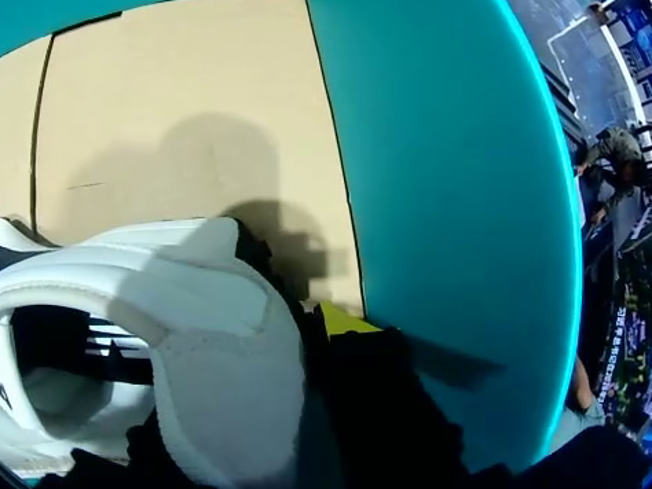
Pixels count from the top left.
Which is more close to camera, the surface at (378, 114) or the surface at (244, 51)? The surface at (378, 114).
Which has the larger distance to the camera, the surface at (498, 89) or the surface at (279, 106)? The surface at (279, 106).
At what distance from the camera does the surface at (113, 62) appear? Roughly 12.7cm.
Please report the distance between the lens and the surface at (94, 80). Roughly 12.4cm.
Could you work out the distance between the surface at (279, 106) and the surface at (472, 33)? Roughly 13.0cm.
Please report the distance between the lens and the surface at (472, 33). Roughly 6.0cm.
